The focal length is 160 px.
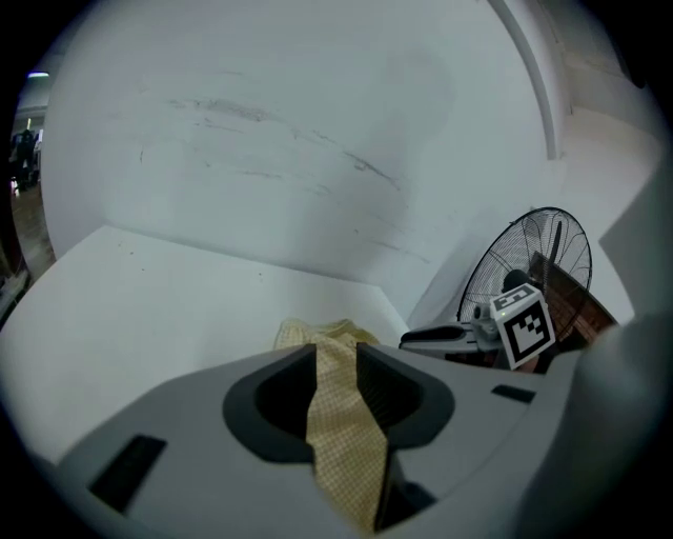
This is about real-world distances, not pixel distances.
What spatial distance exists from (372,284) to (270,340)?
1.239 ft

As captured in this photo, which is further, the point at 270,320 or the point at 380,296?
the point at 380,296

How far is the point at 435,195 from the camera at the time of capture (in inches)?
15.97

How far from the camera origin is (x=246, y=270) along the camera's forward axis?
315 millimetres

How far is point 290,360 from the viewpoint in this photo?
0.07 meters

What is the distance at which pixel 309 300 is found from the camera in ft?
1.09

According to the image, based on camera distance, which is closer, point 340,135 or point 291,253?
point 340,135

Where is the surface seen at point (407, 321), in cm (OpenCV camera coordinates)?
(37.9, 28.6, 79.4)

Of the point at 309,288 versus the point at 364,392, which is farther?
the point at 309,288

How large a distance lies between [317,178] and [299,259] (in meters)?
0.19

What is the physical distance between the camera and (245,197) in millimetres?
274

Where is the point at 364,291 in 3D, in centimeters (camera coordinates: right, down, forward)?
(7.9, 6.6, 46.1)

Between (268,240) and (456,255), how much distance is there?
0.75 meters

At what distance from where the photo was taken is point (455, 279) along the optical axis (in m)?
0.75

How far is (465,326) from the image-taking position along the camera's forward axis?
0.628ft

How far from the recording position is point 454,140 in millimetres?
317

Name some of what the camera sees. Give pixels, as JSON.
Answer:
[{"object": "checked cloth", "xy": [339, 421]}, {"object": "fan", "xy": [527, 258]}]

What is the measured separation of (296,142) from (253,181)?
4.33 inches
